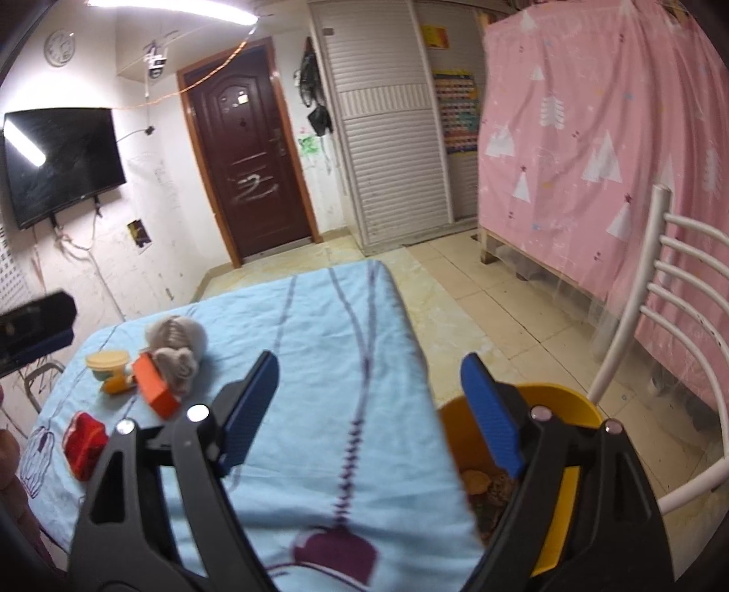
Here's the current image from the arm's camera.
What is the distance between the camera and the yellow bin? 0.24 m.
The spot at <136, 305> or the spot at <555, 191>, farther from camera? The spot at <136, 305>.
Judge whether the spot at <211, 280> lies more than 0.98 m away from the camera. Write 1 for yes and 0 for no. 1
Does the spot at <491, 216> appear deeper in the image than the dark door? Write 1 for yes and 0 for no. 0
